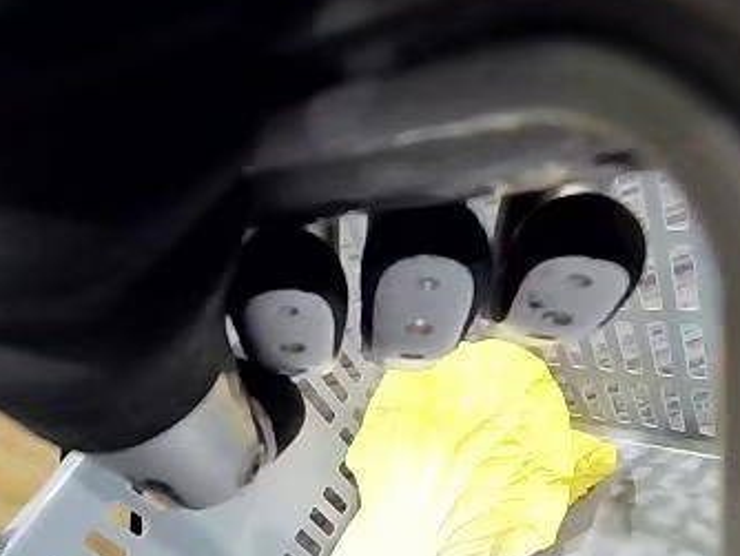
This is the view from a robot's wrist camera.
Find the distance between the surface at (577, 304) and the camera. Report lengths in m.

About 0.108 m.

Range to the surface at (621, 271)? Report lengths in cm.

Its depth is about 10.1 cm.

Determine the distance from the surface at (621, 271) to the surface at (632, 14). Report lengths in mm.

I get 53 mm.

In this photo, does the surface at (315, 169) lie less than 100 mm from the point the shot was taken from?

Yes.

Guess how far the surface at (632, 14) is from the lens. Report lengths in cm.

I'd say 5.5 cm.

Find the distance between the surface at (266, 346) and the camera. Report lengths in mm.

About 100 mm from the camera.

